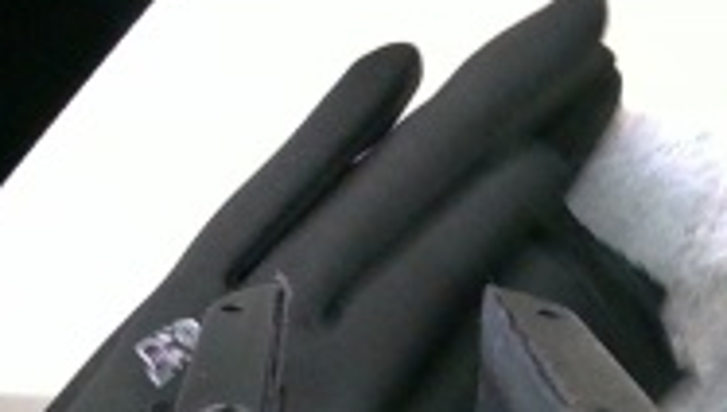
* **the surface at (153, 44) observed depth:** 21.1 cm
* **relative depth the surface at (639, 141) wrt the surface at (546, 320):** 7.1 cm
* **measured depth of the surface at (235, 103):** 22.9 cm
* **viewer distance to the surface at (196, 36):** 21.5 cm
* **lens-to-surface at (141, 71) distance:** 21.3 cm
* **depth of the surface at (114, 145):** 21.9 cm
* **real distance the surface at (141, 71) to the surface at (235, 103):** 2.7 cm
